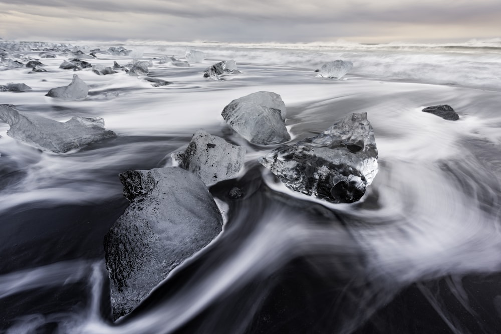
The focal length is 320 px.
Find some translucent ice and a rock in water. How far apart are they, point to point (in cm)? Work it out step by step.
Translucent ice: at (329, 161), depth ~ 190.6 cm
Rock in water: at (157, 232), depth ~ 143.3 cm
Gap in the image plane ~ 95.8 cm
Depth gap = 190.6 - 143.3 = 47.3 cm
Total distance = sqrt(gap in the image plane**2 + depth gap**2) = sqrt(95.8**2 + 47.3**2) = 106.8 cm
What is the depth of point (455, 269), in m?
1.543
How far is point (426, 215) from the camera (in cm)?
191.0
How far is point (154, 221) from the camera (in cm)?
144.2
